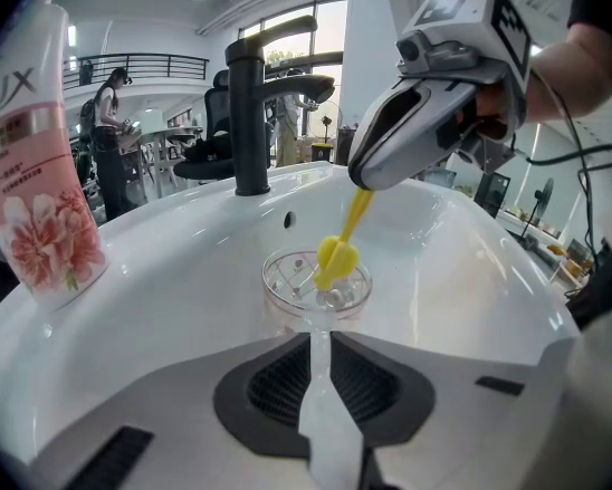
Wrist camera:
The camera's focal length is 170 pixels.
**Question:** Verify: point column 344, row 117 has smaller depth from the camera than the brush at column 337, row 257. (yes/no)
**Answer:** No

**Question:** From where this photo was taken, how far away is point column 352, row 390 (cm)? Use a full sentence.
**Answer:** From where the picture was taken, point column 352, row 390 is about 7.4cm away.

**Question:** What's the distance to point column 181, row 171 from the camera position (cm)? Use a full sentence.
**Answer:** The range from the camera to point column 181, row 171 is 79.8cm.

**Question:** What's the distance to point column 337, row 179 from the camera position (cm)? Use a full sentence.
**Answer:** Point column 337, row 179 sits 32.0cm from the camera.

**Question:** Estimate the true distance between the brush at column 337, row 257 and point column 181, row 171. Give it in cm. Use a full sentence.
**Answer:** From the brush at column 337, row 257 to point column 181, row 171 it is 108.0cm.

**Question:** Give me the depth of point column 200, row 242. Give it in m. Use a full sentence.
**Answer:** The depth of point column 200, row 242 is 0.119m.

